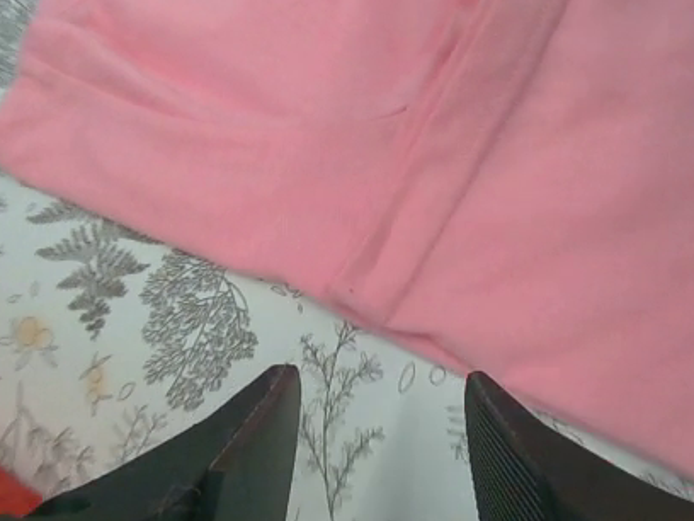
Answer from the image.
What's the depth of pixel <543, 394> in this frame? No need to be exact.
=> I'd estimate 219 millimeters.
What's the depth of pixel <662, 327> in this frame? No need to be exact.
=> I'd estimate 210 millimeters.
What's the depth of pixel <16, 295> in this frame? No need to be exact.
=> I'd estimate 308 millimeters.
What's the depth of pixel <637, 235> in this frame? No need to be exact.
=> I'd estimate 219 millimeters.
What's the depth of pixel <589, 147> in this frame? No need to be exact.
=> I'd estimate 231 millimeters.
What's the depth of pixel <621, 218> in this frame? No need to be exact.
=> I'd estimate 222 millimeters.
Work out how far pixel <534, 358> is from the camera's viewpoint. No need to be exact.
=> Depth: 223 millimeters.
